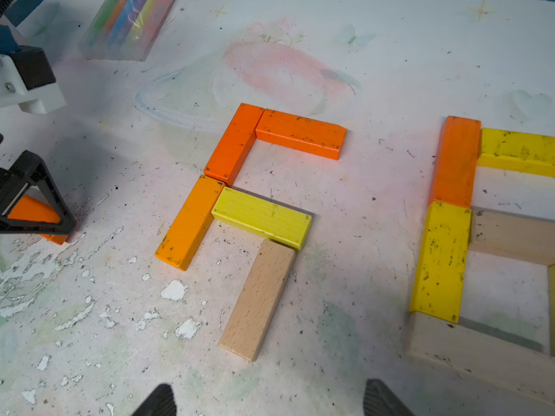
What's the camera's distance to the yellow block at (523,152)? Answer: Approximately 236 millimeters
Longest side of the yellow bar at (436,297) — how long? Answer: Approximately 89 millimeters
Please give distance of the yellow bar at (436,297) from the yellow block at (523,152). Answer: Approximately 150 millimeters
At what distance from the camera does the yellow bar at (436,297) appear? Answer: Approximately 204 millimeters
